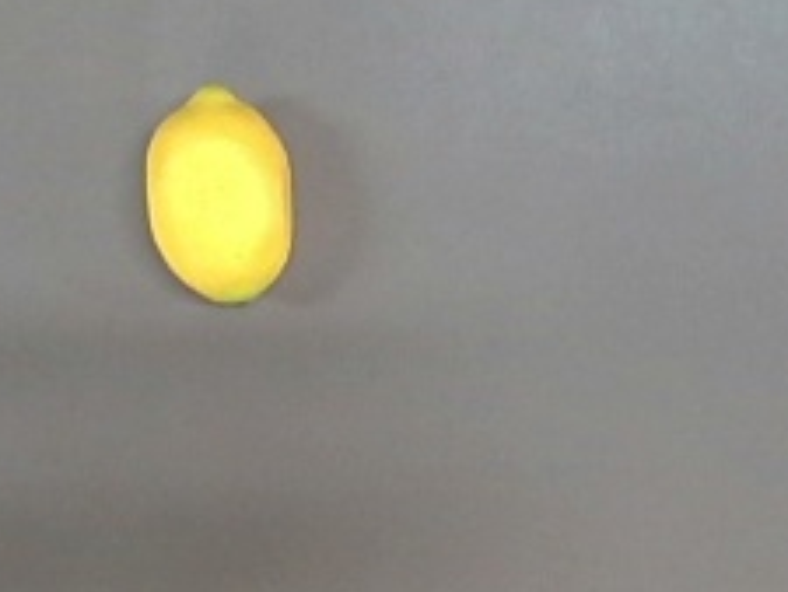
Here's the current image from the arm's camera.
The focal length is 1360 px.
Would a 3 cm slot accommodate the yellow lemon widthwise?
No
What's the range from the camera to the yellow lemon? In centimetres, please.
~55.4 cm
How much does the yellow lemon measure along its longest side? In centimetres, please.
~9.1 cm
